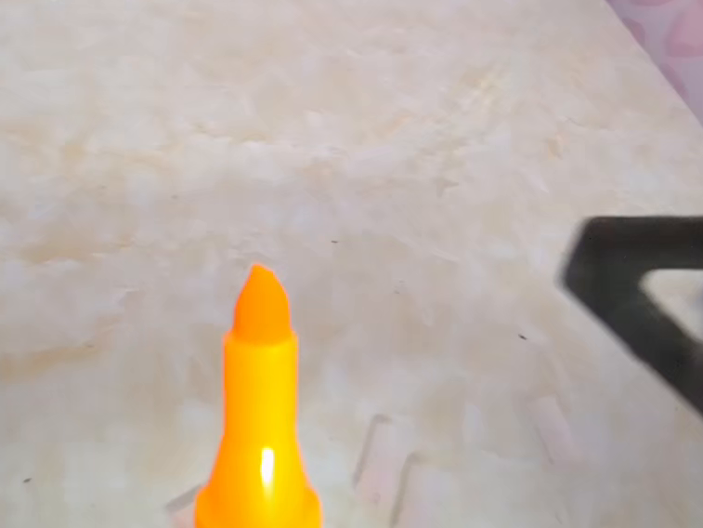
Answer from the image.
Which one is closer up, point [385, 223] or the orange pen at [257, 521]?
Of point [385, 223] and the orange pen at [257, 521], nearest the camera position is the orange pen at [257, 521].
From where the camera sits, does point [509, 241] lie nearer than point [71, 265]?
no
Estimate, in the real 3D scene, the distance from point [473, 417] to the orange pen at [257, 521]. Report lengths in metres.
Measured point to point, point [473, 417] and the orange pen at [257, 521] are 0.305 m apart.
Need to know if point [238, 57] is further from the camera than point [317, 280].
yes
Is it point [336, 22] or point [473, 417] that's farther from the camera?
Measured from the camera, the farther of point [336, 22] and point [473, 417] is point [336, 22].
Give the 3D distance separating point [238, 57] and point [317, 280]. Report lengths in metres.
A string stretched from point [238, 57] to point [317, 280] would measure 0.167 m.
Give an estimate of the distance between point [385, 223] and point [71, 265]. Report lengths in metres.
The direct distance between point [385, 223] and point [71, 265] works out to 0.198 m.
